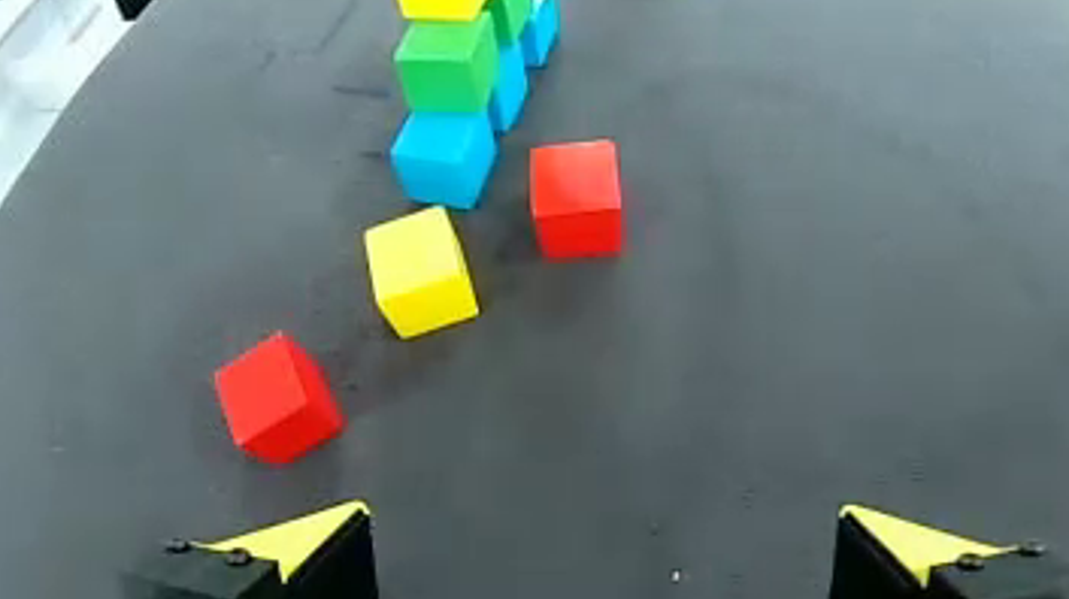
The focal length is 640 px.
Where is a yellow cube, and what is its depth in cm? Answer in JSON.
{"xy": [422, 282], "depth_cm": 20.4}
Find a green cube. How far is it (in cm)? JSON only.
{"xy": [446, 58], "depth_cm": 21.3}
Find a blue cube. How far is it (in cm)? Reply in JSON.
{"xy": [440, 155], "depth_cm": 22.8}
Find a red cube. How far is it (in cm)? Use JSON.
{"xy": [274, 391], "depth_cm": 18.7}
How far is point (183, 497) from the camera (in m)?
0.197
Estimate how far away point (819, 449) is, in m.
0.198
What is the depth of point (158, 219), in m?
0.262
